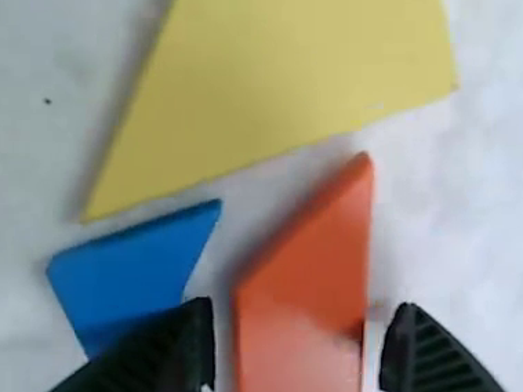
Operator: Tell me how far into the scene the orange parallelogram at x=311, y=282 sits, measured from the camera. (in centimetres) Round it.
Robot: 11 centimetres.
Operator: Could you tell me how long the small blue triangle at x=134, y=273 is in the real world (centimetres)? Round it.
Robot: 3 centimetres.
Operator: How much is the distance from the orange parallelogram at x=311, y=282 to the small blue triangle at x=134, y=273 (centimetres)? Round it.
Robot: 3 centimetres.
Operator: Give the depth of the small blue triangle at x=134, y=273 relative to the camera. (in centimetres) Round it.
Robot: 11 centimetres.
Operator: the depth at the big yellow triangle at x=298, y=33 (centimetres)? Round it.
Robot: 10 centimetres.
